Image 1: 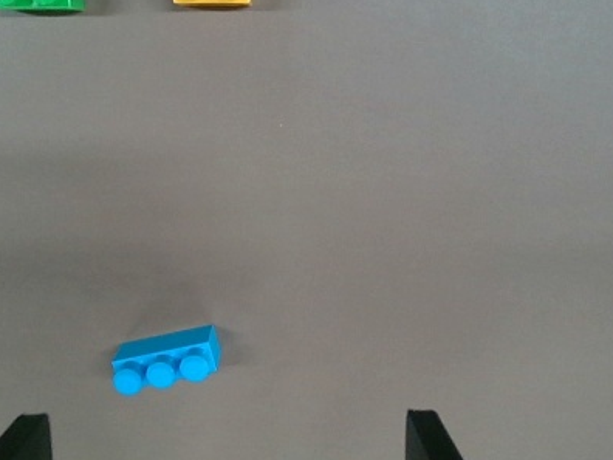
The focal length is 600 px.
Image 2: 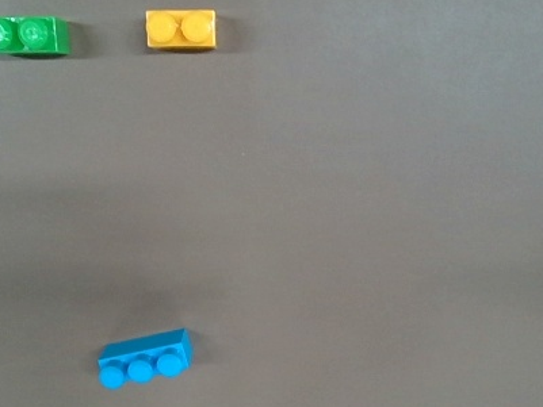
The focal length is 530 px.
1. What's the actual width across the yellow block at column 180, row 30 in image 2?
I'd put it at 3.4 centimeters.
